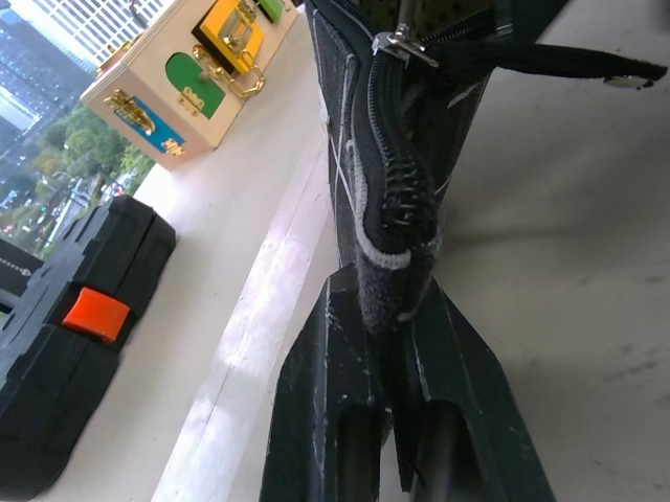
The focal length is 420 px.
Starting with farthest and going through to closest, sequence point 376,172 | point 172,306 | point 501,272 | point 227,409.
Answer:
1. point 172,306
2. point 227,409
3. point 501,272
4. point 376,172

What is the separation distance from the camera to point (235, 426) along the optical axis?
0.636 ft

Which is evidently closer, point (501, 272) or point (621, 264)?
point (621, 264)

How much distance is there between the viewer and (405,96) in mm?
75

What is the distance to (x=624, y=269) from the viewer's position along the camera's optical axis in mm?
128

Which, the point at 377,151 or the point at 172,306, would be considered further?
the point at 172,306

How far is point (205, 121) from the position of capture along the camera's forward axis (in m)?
0.432

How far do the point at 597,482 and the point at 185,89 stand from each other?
1.450 feet

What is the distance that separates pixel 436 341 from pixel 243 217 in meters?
0.269

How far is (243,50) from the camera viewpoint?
44.5 centimetres

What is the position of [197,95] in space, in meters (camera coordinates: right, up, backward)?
(-0.144, 0.167, -0.425)

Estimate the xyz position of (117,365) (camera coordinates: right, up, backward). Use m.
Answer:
(-0.157, -0.078, -0.295)

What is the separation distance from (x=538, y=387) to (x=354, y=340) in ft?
0.292

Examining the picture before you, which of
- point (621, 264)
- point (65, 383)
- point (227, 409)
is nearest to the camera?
point (621, 264)

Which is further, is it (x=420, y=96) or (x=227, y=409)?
(x=227, y=409)

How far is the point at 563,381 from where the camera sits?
122 millimetres

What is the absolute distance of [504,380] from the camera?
0.062 m

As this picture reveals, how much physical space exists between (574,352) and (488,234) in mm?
58

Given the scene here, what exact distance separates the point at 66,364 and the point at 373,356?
278mm

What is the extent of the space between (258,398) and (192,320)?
0.335 feet

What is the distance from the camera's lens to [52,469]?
0.258 meters

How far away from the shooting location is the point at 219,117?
17.53 inches

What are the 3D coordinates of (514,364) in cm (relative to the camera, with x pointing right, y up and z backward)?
(5.7, -3.5, -13.3)
